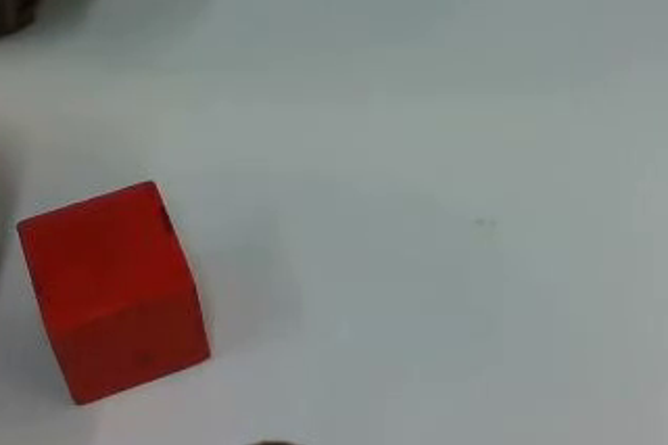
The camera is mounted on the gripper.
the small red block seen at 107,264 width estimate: 0.047 m
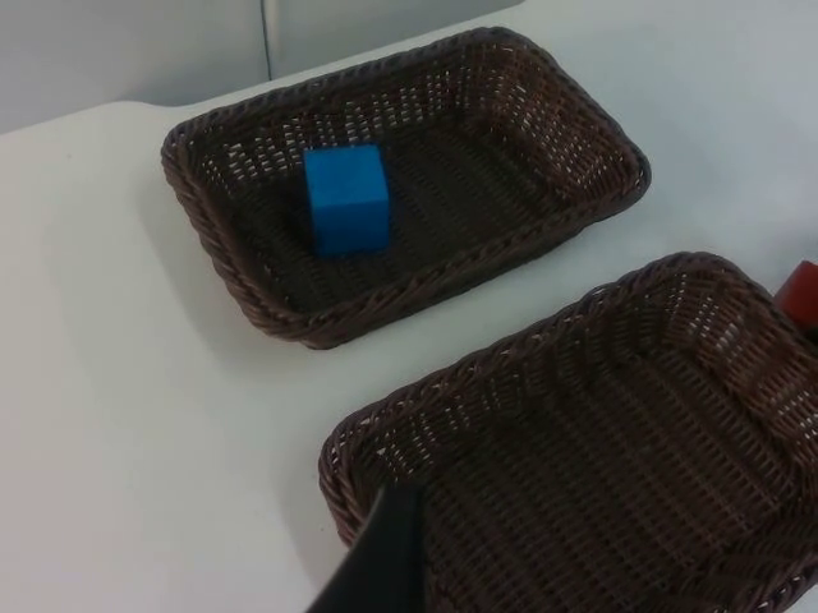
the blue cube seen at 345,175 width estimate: 0.049 m
